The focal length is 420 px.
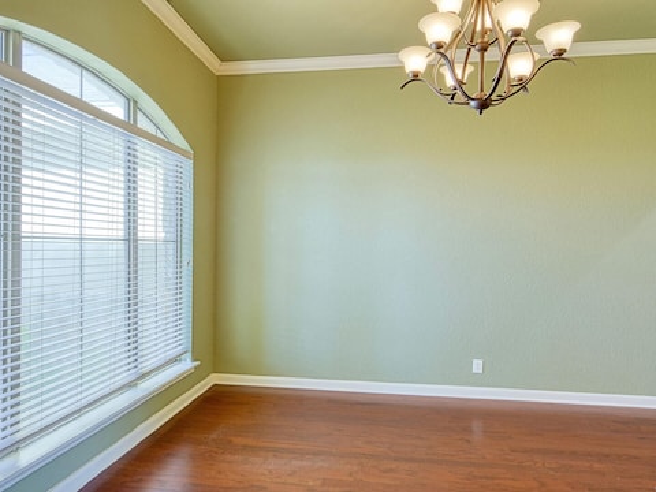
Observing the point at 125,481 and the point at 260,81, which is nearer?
the point at 125,481

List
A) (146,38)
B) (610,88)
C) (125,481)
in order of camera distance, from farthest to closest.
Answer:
(610,88)
(146,38)
(125,481)

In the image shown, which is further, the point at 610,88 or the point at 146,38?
the point at 610,88

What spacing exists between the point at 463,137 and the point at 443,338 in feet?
5.70

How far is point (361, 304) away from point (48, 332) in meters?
2.41

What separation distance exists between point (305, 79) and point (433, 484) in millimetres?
3273

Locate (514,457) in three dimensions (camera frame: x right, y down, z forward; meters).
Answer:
(1.17, 1.32, 2.68)

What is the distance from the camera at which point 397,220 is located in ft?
12.2

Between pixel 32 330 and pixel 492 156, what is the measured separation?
345 cm

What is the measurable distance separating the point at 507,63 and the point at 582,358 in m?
2.61

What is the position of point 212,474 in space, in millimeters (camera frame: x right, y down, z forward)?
(-672, 1331, 2434)

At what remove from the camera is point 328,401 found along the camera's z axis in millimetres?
3552

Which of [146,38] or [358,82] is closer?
[146,38]

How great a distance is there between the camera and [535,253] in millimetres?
3588

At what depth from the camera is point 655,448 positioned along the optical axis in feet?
9.16

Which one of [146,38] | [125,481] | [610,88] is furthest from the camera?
[610,88]

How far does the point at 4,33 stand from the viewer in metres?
1.91

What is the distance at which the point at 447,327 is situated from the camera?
3677 millimetres

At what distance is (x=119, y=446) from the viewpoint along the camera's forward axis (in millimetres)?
2590

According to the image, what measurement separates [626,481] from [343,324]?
2156 millimetres

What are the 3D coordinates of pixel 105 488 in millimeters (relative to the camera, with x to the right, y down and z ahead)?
(-1217, 1328, 2277)

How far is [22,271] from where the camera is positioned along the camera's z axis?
1933 millimetres

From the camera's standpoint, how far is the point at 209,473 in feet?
8.02
